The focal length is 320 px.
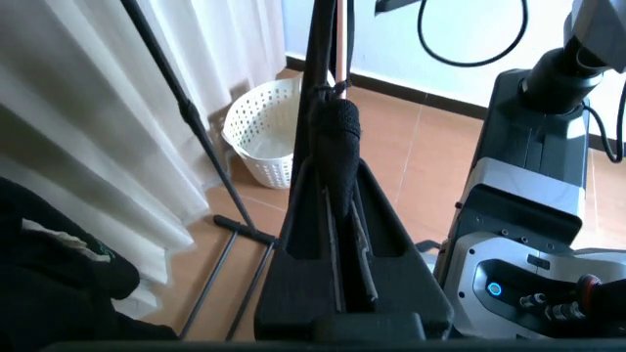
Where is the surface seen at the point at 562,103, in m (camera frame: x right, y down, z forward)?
(0.390, -0.113, 0.485)

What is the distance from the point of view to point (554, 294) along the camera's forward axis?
398mm

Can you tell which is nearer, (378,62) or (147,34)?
(147,34)

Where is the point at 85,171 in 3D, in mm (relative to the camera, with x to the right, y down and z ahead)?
(-510, -11, 716)

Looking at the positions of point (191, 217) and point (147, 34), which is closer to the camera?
point (147, 34)

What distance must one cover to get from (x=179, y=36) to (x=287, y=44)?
3.008 feet

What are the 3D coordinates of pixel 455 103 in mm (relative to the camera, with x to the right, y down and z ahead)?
(719, -364, 1568)

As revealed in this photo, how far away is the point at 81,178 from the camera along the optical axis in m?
0.726

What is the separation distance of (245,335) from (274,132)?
35.58 inches

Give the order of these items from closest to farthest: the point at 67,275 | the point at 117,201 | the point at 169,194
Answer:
the point at 67,275
the point at 117,201
the point at 169,194

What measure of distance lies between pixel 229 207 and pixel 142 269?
43.5cm

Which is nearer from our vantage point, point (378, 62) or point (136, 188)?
point (136, 188)

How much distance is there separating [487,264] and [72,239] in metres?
0.580

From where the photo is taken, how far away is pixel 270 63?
1.628 metres

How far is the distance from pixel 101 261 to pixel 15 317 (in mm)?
260

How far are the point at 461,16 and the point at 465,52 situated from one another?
16.6 centimetres

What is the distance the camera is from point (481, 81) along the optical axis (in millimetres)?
1432

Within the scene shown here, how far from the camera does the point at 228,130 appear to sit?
3.995 ft

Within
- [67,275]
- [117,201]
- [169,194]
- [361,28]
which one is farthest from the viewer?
[361,28]

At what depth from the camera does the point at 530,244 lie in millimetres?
442

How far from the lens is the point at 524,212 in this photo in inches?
17.93

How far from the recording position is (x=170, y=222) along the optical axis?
116.0 centimetres

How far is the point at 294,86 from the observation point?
4.528 ft
